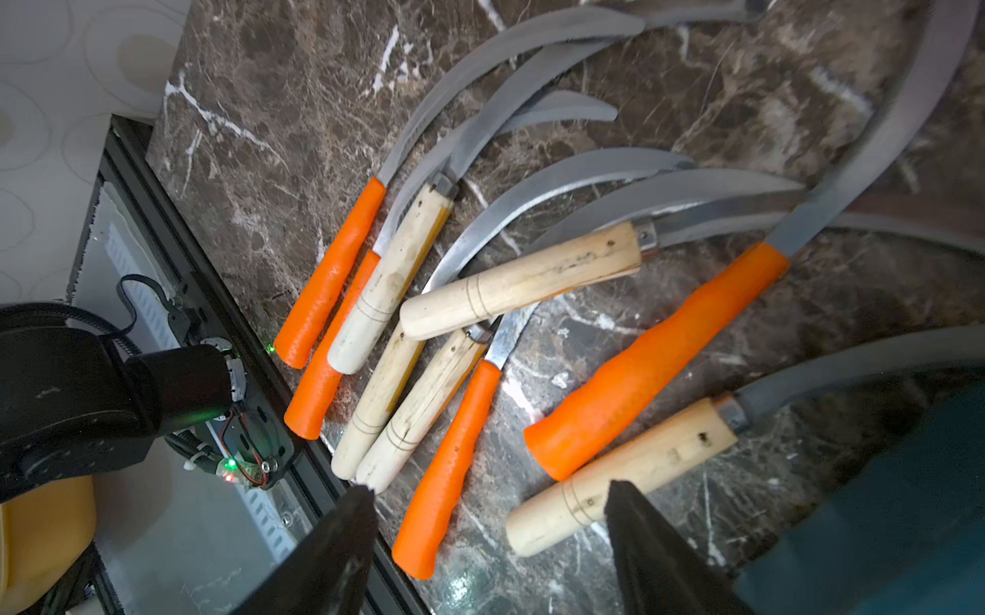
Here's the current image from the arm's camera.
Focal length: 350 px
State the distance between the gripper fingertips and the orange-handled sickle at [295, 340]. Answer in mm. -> 218 mm.
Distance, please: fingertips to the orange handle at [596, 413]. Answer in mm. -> 95 mm.
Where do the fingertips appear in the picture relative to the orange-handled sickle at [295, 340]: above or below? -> Below.
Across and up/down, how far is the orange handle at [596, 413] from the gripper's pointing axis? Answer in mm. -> 52 mm right, 35 mm down.
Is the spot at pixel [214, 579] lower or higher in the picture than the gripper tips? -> Lower.
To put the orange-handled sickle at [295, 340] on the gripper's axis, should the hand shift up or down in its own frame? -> Down.
